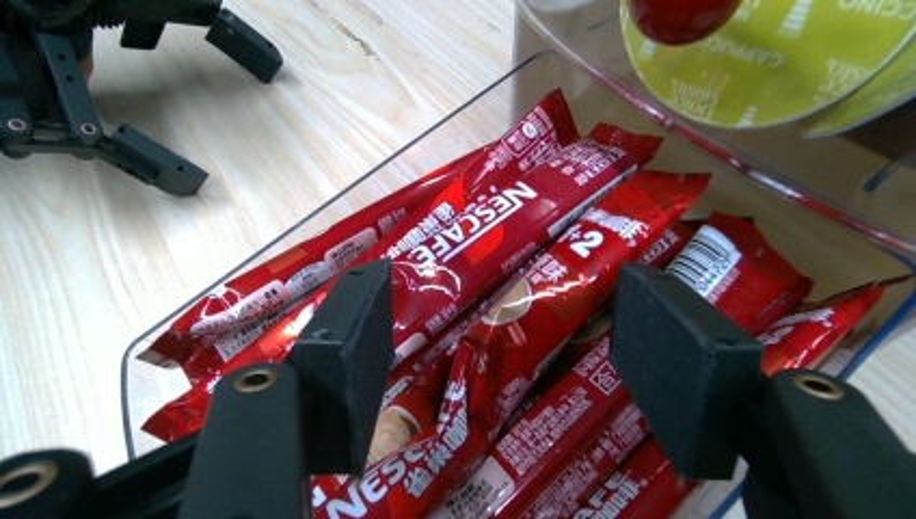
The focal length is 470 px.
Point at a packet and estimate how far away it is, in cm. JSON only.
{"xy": [506, 349], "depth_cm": 10.7}
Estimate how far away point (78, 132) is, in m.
0.20
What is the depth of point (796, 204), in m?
0.11
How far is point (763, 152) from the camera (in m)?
0.10
